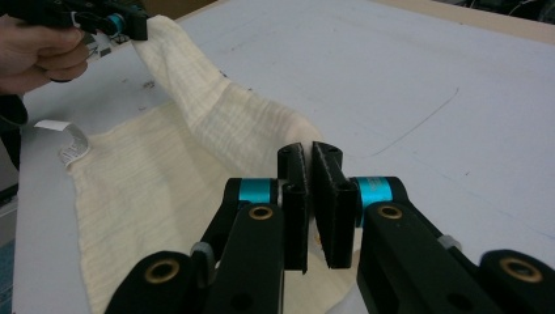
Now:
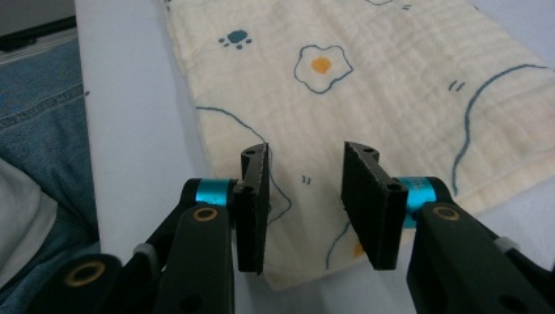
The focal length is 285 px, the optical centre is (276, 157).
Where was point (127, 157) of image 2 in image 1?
out of view
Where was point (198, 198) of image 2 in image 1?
on the gripper
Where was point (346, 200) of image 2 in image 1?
on the gripper
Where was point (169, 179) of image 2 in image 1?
out of view
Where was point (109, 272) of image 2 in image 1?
on the gripper
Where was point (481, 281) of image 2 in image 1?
on the gripper
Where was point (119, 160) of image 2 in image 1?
out of view
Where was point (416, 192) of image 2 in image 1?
on the gripper
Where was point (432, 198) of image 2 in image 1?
on the gripper
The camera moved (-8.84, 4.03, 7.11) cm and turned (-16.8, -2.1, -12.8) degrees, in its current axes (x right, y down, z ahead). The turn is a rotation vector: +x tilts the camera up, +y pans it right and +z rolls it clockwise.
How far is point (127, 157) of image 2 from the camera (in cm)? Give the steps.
Match in image 1: out of view, so can't triangulate
Depth ≈ 13.0 cm
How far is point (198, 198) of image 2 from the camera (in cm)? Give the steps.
Match in image 1: it moves with the camera, so can't triangulate
Depth ≈ 7.9 cm
